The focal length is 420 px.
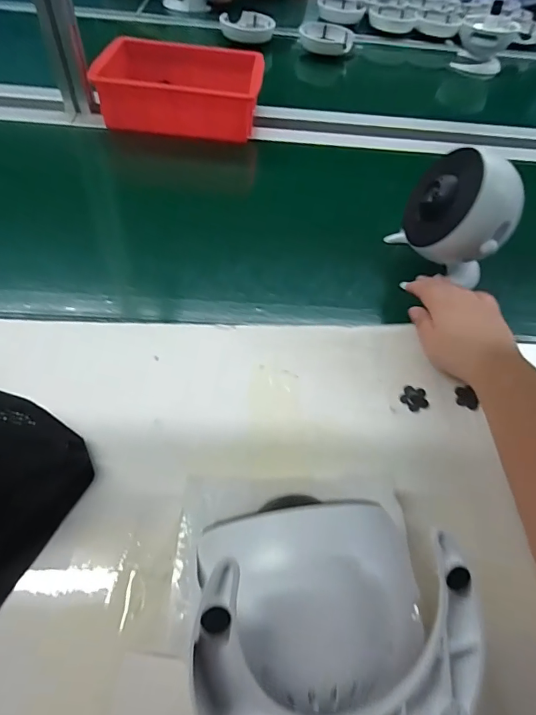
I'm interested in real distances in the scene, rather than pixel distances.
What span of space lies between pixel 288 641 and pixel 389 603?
5.0 cm

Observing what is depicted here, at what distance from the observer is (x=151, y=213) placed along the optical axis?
0.812m

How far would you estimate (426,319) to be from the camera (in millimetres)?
398

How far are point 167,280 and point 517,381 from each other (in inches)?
28.52

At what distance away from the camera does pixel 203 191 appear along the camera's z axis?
78.9cm

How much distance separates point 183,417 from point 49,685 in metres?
0.189

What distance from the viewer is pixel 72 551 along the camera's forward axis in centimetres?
28.6

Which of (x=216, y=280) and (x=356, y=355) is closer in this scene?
(x=356, y=355)

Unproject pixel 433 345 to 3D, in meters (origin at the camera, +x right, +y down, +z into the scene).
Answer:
(0.155, -0.011, 0.390)

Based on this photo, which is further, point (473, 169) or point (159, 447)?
point (473, 169)

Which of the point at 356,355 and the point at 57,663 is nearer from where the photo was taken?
the point at 57,663

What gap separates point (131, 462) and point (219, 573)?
194 millimetres

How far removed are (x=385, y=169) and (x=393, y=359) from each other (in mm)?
496

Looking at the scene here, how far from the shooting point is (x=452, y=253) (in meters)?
0.439

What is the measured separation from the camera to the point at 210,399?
1.212 ft

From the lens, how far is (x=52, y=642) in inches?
10.07

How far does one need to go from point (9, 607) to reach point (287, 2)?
4.857 feet

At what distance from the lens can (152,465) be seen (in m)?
0.326

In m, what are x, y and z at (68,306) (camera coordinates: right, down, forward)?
(-0.206, -0.053, 0.428)

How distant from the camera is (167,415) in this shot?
14.01 inches

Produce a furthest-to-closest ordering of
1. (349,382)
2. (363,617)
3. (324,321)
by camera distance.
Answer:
(324,321) → (349,382) → (363,617)

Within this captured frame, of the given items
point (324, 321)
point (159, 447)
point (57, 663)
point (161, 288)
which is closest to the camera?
point (57, 663)

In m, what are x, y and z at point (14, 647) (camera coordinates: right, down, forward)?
(-0.154, 0.176, 0.252)
